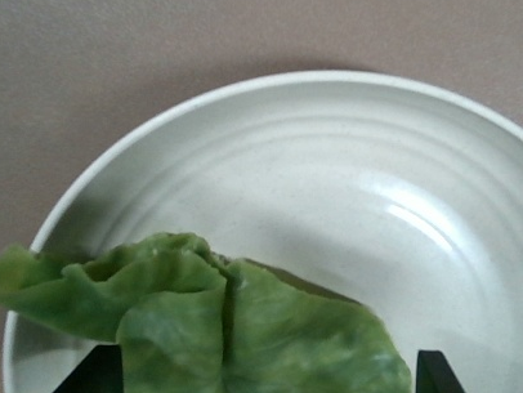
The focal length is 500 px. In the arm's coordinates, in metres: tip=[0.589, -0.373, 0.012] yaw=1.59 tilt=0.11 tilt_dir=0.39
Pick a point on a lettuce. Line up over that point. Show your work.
Lettuce: at (235, 365)
Going straight down, the gripper lands at: (270, 373)
Offset right in the image ~ -0.011 m
Offset up in the image ~ 0.009 m
Image right, in the arm's axes = (cos(yaw), sin(yaw)) = (cos(1.59), sin(1.59)) = (-0.019, 1.000)
Image up, in the arm's axes = (-sin(yaw), cos(yaw)) = (-1.000, -0.019)
Move = offset right * image right + offset up * image up = -0.011 * (-0.019, 1.000) + 0.009 * (-1.000, -0.019) = (-0.009, -0.011) m
New position = tip + move = (0.589, -0.373) + (-0.009, -0.011) = (0.580, -0.384) m
Distance to move = sqrt((-0.009)**2 + (-0.011)**2) = 0.014 m
Lined up before the move (within 0.02 m)? 0.014 < 0.02, so yes
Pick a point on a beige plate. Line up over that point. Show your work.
Beige plate: at (465, 219)
Going straight down, the gripper lands at: (270, 373)
Offset right in the image ~ 0.066 m
Offset up in the image ~ 0.049 m
Image right, in the arm's axes = (cos(yaw), sin(yaw)) = (cos(1.59), sin(1.59)) = (-0.019, 1.000)
Image up, in the arm's axes = (-sin(yaw), cos(yaw)) = (-1.000, -0.019)
Move = offset right * image right + offset up * image up = 0.066 * (-0.019, 1.000) + 0.049 * (-1.000, -0.019) = (-0.050, 0.065) m
New position = tip + move = (0.589, -0.373) + (-0.050, 0.065) = (0.539, -0.308) m
Distance to move = sqrt((-0.050)**2 + 0.065**2) = 0.082 m
Lined up before the move (within 0.02 m)? 0.082 >= 0.02, so no
